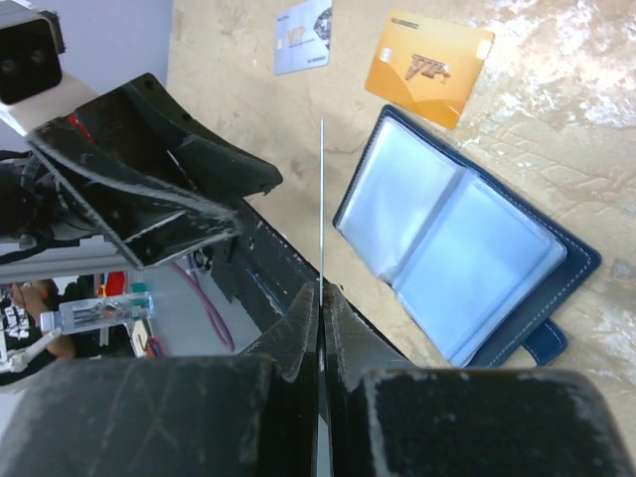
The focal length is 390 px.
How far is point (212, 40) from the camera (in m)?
0.47
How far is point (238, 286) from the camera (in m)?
0.46
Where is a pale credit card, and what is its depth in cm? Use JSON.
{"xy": [303, 29], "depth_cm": 33.2}
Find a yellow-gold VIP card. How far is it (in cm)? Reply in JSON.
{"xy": [429, 59], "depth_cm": 23.7}
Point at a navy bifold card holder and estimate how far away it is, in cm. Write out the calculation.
Location: (478, 265)
Endpoints: (351, 181), (566, 338)
Size in pixels = √((566 − 351)² + (338 − 181)²) = 266 px
Real size ≈ 15.7 cm
Depth = focal length × real size ÷ size in pixels = 390 × 15.7 ÷ 266 = 23.0 cm
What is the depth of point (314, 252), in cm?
34.8
